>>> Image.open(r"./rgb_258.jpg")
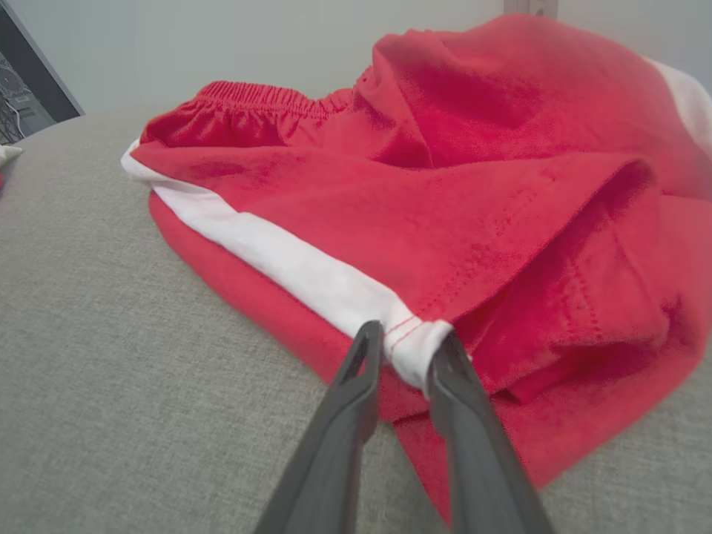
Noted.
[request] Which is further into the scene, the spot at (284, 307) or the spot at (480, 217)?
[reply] The spot at (284, 307) is farther.
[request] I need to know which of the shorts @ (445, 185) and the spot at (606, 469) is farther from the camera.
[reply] The shorts @ (445, 185).
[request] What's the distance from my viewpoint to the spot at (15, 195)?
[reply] Approximately 30.8 cm.
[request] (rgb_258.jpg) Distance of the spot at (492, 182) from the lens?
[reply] Roughly 10.9 cm from the viewpoint.
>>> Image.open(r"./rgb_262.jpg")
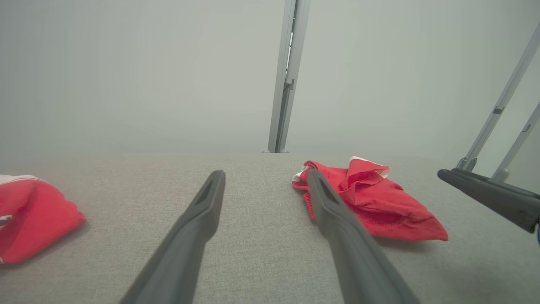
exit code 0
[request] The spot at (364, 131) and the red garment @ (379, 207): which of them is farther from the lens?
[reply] The spot at (364, 131) lies farther out.
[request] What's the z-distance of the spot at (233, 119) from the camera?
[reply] 70.2 cm from the camera.
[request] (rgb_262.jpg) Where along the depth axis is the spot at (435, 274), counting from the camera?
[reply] Depth: 23.0 cm.
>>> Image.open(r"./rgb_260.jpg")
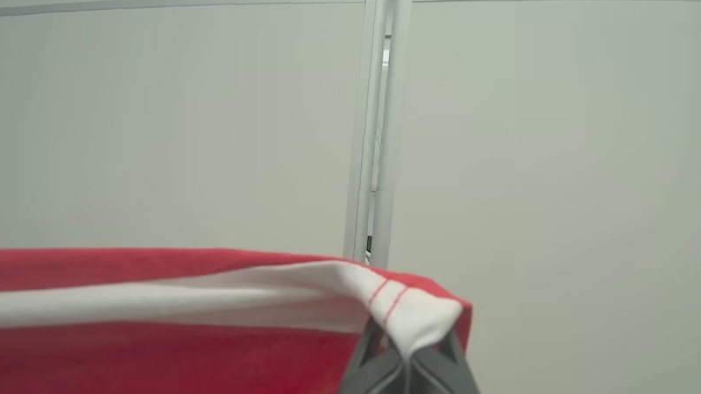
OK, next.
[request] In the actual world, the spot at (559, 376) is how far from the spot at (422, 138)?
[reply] 43.7 cm
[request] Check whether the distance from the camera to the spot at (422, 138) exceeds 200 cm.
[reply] No.
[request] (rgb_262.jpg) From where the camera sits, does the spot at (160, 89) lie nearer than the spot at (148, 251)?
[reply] No.
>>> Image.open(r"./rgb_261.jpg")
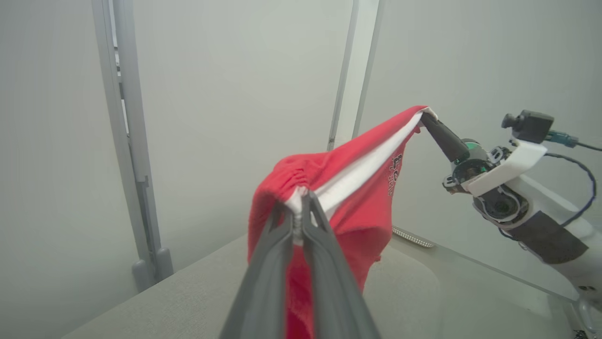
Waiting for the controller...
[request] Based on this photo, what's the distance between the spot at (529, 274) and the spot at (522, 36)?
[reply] It's about 79.6 cm.
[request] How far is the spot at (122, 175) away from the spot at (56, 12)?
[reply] About 26.8 cm, straight-line.
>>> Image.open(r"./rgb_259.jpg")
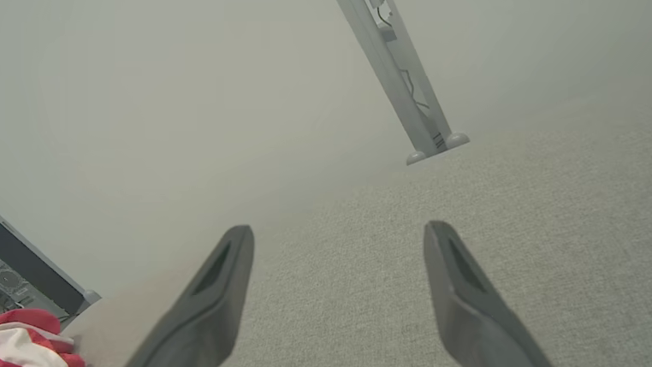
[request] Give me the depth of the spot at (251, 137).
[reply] Approximately 78.5 cm.
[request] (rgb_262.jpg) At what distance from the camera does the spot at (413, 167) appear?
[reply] Depth: 50.4 cm.
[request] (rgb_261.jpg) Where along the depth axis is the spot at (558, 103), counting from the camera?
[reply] The depth is 60.1 cm.
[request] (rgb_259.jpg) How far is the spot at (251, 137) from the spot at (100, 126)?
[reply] It comes to 30.4 cm.
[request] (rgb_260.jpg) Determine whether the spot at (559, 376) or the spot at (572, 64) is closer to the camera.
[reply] Looks like the spot at (559, 376).
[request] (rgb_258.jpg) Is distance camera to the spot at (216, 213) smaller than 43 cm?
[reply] Yes.
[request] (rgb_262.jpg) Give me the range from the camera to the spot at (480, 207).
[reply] Somewhere near 37.7 cm.
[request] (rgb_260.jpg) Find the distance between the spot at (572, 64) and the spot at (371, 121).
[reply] About 33.9 cm, straight-line.
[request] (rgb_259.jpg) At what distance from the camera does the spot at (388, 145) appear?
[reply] It's 75.0 cm away.
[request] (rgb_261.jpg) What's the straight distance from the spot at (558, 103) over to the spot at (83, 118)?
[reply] Estimated: 110.5 cm.
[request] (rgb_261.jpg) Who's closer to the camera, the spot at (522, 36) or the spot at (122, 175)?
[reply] The spot at (122, 175) is nearer the lens.
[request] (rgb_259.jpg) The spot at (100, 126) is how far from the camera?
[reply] 82.4 cm or so.
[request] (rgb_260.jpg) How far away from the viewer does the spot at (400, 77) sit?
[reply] About 76.7 cm.
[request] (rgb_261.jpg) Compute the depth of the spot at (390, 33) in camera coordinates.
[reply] Roughly 83.3 cm from the viewpoint.
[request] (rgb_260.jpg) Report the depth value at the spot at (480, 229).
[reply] Looks like 67.3 cm.
